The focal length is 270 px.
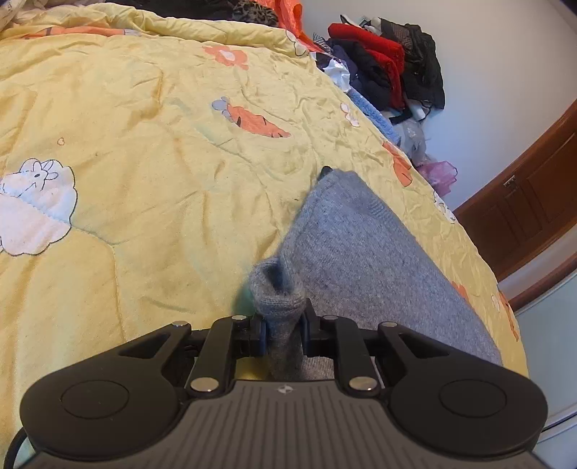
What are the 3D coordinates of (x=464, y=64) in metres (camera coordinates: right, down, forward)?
(1.462, -1.419, 1.457)

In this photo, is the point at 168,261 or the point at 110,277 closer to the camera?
the point at 110,277

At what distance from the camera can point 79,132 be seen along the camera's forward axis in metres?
0.14

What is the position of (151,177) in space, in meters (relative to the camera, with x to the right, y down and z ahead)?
(-0.086, -0.040, 0.157)

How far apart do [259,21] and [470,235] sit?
2.34 metres

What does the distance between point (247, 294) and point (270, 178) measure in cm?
11.3

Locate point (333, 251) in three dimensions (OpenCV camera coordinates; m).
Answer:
(0.037, 0.008, 0.199)

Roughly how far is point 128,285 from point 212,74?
0.951 feet

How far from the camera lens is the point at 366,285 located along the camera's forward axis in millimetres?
194

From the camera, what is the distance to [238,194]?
19.7cm

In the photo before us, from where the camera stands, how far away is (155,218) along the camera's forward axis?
0.14 metres

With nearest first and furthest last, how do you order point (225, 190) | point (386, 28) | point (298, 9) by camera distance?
point (225, 190)
point (298, 9)
point (386, 28)

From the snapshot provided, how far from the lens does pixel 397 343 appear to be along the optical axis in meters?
0.08

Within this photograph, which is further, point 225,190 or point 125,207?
point 225,190

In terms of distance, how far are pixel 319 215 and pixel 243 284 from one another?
3.60 inches

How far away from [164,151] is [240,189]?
0.214ft

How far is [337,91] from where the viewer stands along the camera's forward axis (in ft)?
1.83

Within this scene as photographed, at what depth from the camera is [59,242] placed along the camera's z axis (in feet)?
0.33

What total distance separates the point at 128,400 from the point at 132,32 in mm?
430

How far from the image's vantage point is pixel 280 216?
211 millimetres

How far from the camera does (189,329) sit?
8.9cm

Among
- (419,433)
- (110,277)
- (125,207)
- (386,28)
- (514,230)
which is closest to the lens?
(419,433)

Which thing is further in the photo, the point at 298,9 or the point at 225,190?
the point at 298,9
